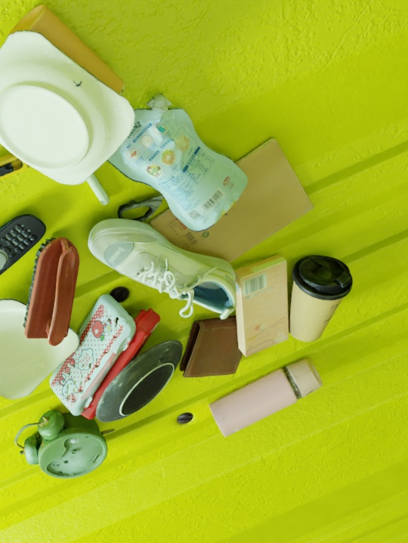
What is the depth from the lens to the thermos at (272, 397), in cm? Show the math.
Opposite edges: (215, 421), (316, 371)
Physical size across the line of sight ≈ 20.2 cm
Size in the image = √((316 − 215)² + (421 − 371)²) = 113 px
Focal length ≈ 690 px
Depth = focal length × physical size ÷ size in the image = 690 × 20.2 ÷ 113 = 123.3 cm
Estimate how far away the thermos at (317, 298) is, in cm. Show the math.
Opposite edges: (313, 254), (313, 341)
Physical size across the line of sight ≈ 13.8 cm
Size in the image = 341 − 254 = 87 px
Depth = focal length × physical size ÷ size in the image = 690 × 13.8 ÷ 87 = 109.4 cm
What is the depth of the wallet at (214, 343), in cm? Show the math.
Opposite edges: (183, 354), (242, 354)
Physical size across the line of sight ≈ 9.7 cm
Size in the image = 242 − 183 = 59 px
Depth = focal length × physical size ÷ size in the image = 690 × 9.7 ÷ 59 = 113.4 cm
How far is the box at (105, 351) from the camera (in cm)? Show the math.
Opposite edges: (144, 310), (72, 415)
Physical size across the line of sight ≈ 19.6 cm
Size in the image = √((144 − 72)² + (415 − 310)²) = 127 px
Depth = focal length × physical size ÷ size in the image = 690 × 19.6 ÷ 127 = 106.5 cm
